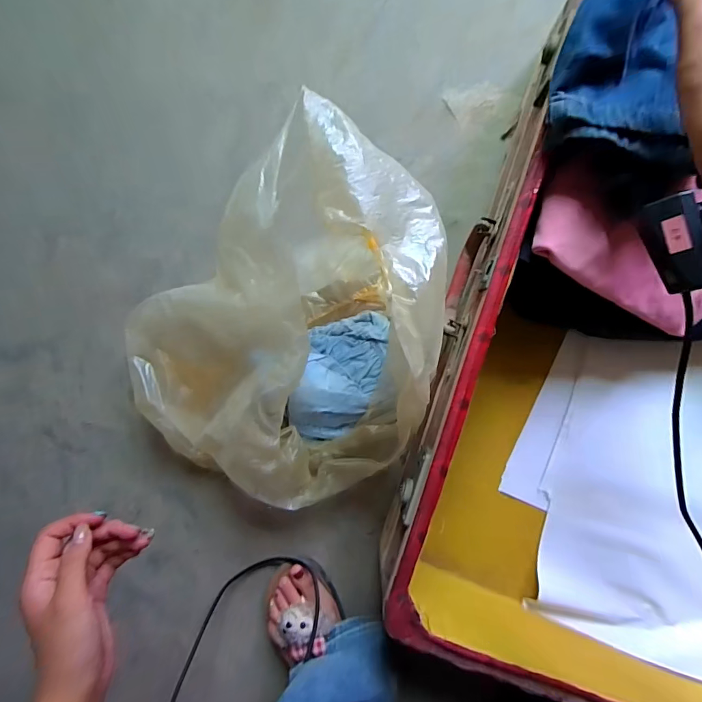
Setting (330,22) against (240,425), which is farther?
(330,22)

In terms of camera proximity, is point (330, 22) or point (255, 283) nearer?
point (255, 283)

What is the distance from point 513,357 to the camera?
51.7cm

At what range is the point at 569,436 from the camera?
50.8 cm

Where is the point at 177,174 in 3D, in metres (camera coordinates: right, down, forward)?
(-0.252, -0.257, 0.582)

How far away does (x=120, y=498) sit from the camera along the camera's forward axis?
579mm

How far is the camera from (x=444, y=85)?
0.55 m

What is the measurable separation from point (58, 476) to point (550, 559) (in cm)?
70.0

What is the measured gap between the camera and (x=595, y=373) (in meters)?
0.49

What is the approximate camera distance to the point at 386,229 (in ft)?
1.07

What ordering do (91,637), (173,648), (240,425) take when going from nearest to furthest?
(91,637), (240,425), (173,648)

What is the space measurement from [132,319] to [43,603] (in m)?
0.31

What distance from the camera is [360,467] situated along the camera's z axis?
1.606ft

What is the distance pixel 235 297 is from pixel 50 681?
0.33 m

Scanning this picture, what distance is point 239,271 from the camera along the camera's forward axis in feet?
1.30

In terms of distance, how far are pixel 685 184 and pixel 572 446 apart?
0.31m

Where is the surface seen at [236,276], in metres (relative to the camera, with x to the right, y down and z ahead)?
(-0.114, -0.074, 0.399)

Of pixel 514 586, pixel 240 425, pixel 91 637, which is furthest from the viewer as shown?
pixel 514 586

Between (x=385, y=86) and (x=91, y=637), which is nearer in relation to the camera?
(x=91, y=637)

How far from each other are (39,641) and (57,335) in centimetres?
43.6

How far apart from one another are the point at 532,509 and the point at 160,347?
526 mm

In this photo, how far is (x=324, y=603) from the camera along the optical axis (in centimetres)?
51.7

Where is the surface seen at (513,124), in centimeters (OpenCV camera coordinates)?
(21.6, -30.1, 53.1)
